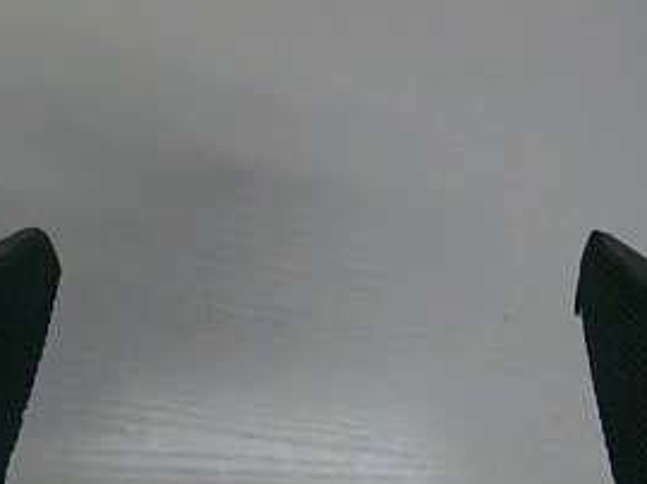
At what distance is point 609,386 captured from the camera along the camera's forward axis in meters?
0.131

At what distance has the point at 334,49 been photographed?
31.0cm

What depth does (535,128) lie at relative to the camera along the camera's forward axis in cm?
35.7

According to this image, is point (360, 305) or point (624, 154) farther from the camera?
point (624, 154)

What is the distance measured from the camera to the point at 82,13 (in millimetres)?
266

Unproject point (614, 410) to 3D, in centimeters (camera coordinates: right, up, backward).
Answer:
(4.0, -2.3, -13.1)

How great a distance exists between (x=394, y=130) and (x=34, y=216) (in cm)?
12.4

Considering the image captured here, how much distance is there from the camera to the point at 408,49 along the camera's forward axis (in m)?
0.324

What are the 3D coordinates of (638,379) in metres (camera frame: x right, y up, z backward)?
(0.039, -0.017, -0.118)

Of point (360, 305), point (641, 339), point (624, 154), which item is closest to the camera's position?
point (641, 339)

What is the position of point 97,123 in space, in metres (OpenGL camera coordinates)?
(-0.066, 0.035, -0.276)

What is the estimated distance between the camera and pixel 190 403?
0.314 m

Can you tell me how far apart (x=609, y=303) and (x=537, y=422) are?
10.73 inches

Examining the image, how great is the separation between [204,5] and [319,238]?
8.7 centimetres

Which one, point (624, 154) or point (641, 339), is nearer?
point (641, 339)

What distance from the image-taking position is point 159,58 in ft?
0.916

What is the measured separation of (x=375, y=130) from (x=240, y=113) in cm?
5.2

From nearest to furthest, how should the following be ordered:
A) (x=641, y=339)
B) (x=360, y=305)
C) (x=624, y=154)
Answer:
(x=641, y=339) → (x=360, y=305) → (x=624, y=154)

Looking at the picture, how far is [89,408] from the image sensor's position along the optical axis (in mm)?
297

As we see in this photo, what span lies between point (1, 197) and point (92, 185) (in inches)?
1.02

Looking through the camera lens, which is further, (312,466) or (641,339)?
(312,466)

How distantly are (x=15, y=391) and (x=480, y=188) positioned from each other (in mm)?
242

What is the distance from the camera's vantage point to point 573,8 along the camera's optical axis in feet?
1.159
